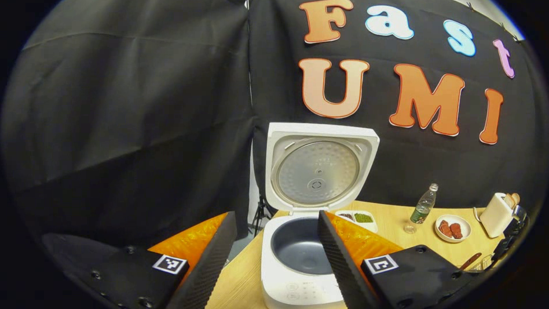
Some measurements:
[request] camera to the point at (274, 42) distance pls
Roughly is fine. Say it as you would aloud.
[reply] eighty-eight centimetres
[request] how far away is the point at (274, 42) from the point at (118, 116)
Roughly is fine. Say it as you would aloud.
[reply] ninety-one centimetres
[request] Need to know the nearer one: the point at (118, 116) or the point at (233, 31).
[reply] the point at (118, 116)
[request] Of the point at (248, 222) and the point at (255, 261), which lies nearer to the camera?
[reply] the point at (255, 261)
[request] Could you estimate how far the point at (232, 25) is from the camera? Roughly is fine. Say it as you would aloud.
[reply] seventy-six centimetres
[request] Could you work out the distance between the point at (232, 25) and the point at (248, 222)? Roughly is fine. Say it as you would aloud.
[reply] one hundred sixty centimetres
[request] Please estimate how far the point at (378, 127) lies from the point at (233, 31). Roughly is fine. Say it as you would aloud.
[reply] ninety-three centimetres
